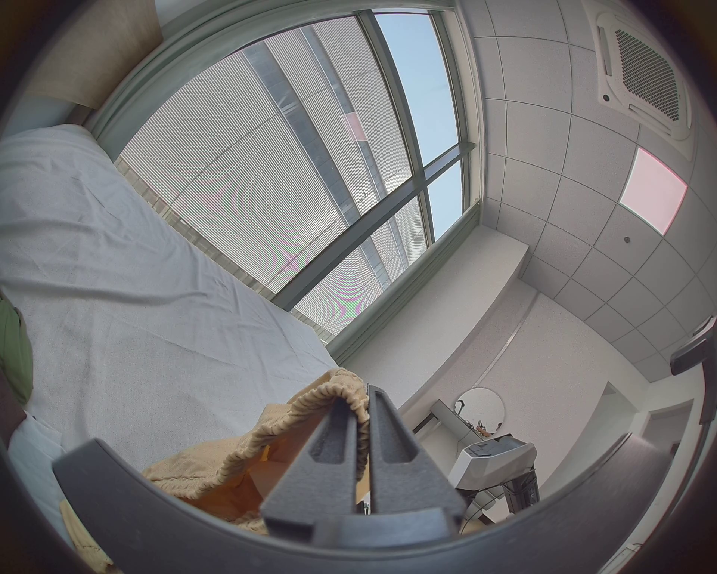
Between the spot at pixel (x=446, y=392) and the spot at pixel (x=321, y=281), the nearer to the camera turns out to be the spot at pixel (x=321, y=281).
The distance between the lens and the spot at pixel (x=318, y=204) is 125 centimeters.
In this image, the depth of the spot at pixel (x=421, y=222) is roughly 204 centimeters.
